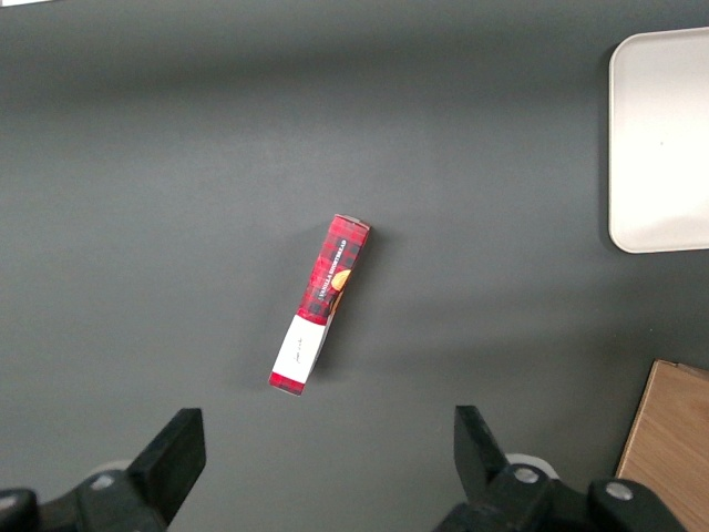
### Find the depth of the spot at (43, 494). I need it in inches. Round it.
25 in

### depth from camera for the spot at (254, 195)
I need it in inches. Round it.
22 in

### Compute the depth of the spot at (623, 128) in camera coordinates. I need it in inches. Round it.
21 in

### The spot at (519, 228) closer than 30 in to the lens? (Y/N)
Y

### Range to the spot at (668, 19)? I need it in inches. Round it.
20 in

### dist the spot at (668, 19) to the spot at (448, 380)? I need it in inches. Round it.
20 in

